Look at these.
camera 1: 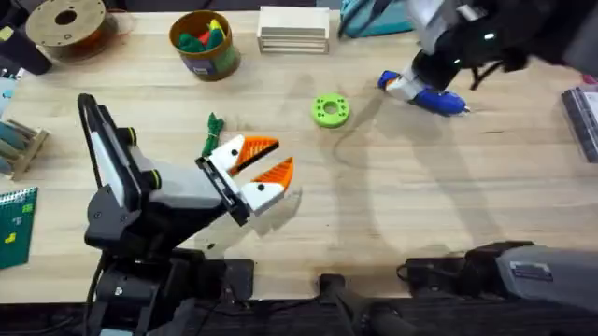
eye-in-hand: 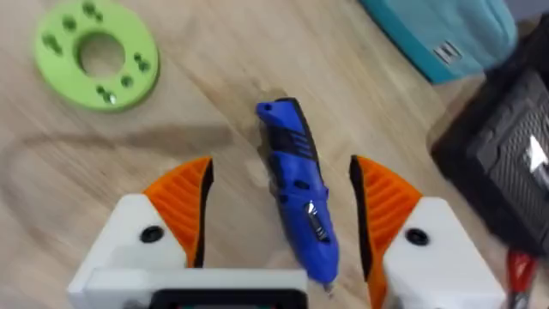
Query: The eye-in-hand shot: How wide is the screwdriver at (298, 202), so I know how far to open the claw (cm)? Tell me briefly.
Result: Somewhere near 5.4 cm.
